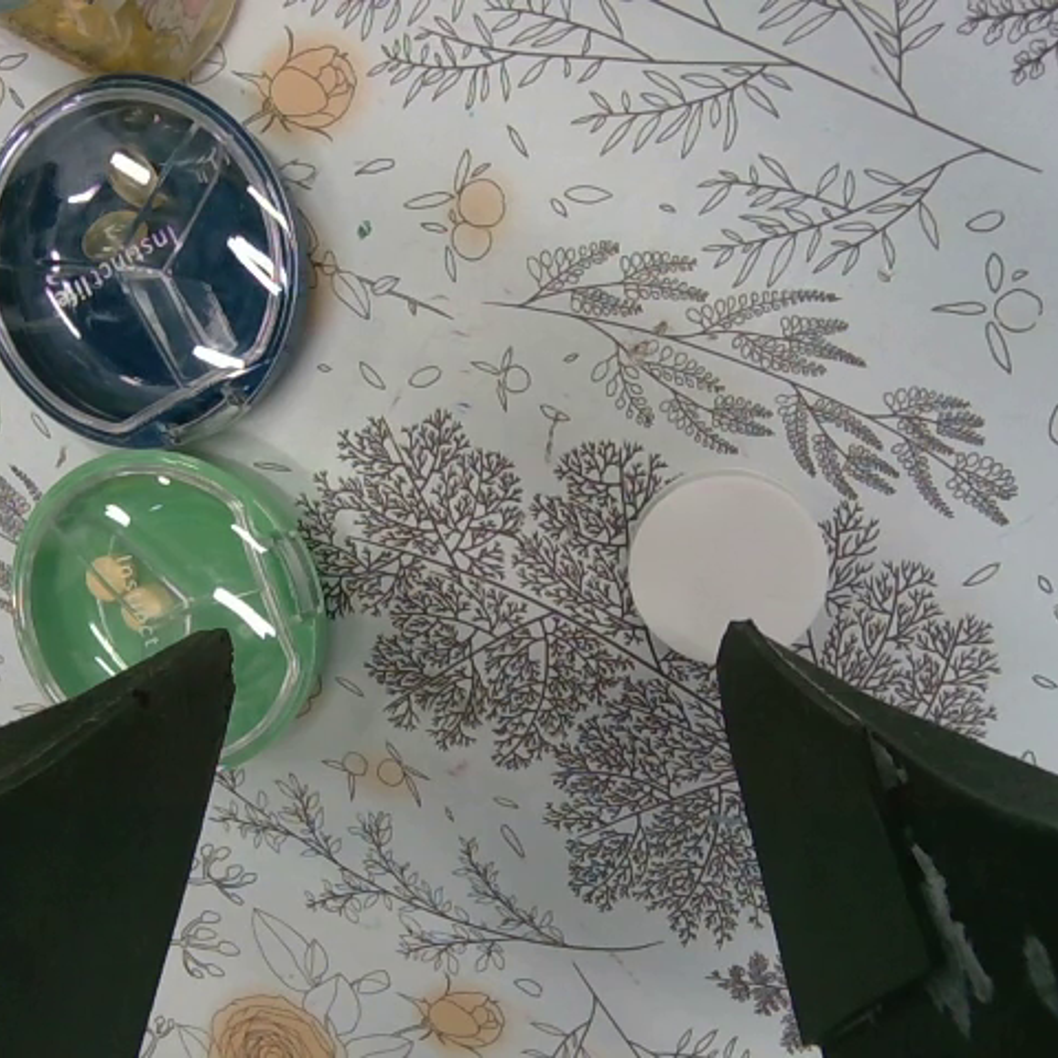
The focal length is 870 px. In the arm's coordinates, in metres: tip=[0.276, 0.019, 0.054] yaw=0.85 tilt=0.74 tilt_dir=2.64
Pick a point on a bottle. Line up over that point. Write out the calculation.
Bottle: at (162, 38)
Going straight down, the gripper lands at: (517, 593)
Error right in the image ≈ -0.069 m
Error up in the image ≈ 0.114 m
Image right, in the arm's axes = (cos(yaw), sin(yaw)) = (cos(0.85), sin(0.85)) = (0.660, 0.751)
Image up, in the arm's axes = (-sin(yaw), cos(yaw)) = (-0.751, 0.660)
Move = error right × image right + error up × image up = -0.069 × (0.660, 0.751) + 0.114 × (-0.751, 0.660) = (-0.131, 0.023) m
Goal = tip + move = (0.276, 0.019) + (-0.131, 0.023) = (0.145, 0.042) m
Length of the move = √((-0.131)² + 0.023²) = 0.133 m
Lined up before moving (within 0.02 m)? 0.133 ≥ 0.02, so no
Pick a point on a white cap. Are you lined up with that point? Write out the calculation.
White cap: at (730, 549)
Going straight down, the gripper lands at: (517, 593)
Error right in the image ≈ 0.044 m
Error up in the image ≈ 0.013 m
Image right, in the arm's axes = (cos(yaw), sin(yaw)) = (cos(0.85), sin(0.85)) = (0.660, 0.751)
Image up, in the arm's axes = (-sin(yaw), cos(yaw)) = (-0.751, 0.660)
Move = error right × image right + error up × image up = 0.044 × (0.660, 0.751) + 0.013 × (-0.751, 0.660) = (0.019, 0.042) m
Goal = tip + move = (0.276, 0.019) + (0.019, 0.042) = (0.295, 0.061) m
Length of the move = √(0.019² + 0.042²) = 0.046 m
Lined up (within 0.02 m)? 0.046 ≥ 0.02, so no
